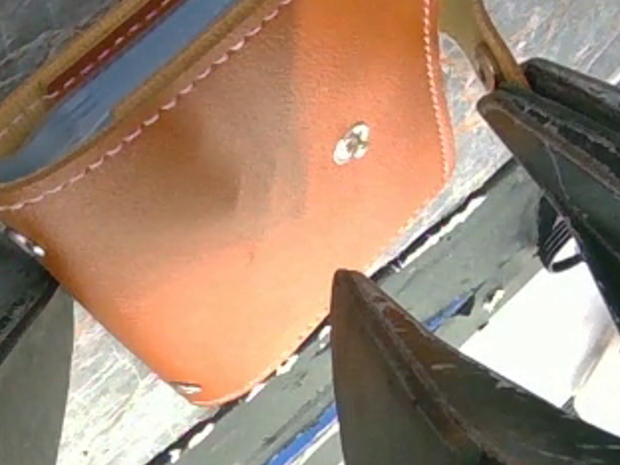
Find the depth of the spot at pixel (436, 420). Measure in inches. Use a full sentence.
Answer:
From the lens, the spot at pixel (436, 420) is about 3.4 inches away.
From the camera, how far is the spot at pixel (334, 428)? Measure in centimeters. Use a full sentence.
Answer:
The estimated depth of the spot at pixel (334, 428) from the camera is 31.7 centimeters.
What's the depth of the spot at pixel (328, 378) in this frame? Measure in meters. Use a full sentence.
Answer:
The spot at pixel (328, 378) sits 0.293 meters from the camera.
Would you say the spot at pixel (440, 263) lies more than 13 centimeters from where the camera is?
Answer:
yes
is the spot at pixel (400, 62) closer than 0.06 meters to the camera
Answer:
no
